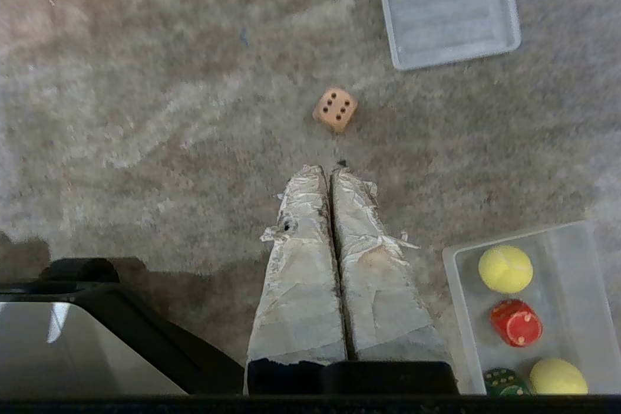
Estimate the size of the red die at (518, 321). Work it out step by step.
Real size ≈ 5.4 cm
Edge pixels: (500, 335), (533, 310)
Size in the image = √((533 − 500)² + (335 − 310)²) = 41 px
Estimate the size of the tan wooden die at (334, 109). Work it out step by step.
Real size ≈ 5.2 cm
Edge pixels: (326, 124), (346, 92)
Size in the image = √((346 − 326)² + (124 − 92)²) = 38 px
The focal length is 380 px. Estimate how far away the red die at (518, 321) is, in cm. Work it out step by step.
Distance = focal length × real size / size in the image = 380 × 5.4 / 41 = 50.0 cm
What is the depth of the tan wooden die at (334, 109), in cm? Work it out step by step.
Distance = focal length × real size / size in the image = 380 × 5.2 / 38 = 52.0 cm
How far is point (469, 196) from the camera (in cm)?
55.1
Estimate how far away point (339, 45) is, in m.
0.561
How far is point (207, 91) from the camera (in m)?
0.574
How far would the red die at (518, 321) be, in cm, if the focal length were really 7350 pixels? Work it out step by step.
Distance = focal length × real size / size in the image = 7350 × 5.4 / 41 = 968.0 cm
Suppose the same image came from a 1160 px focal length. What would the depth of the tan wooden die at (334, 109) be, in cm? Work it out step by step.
Distance = focal length × real size / size in the image = 1160 × 5.2 / 38 = 158.7 cm
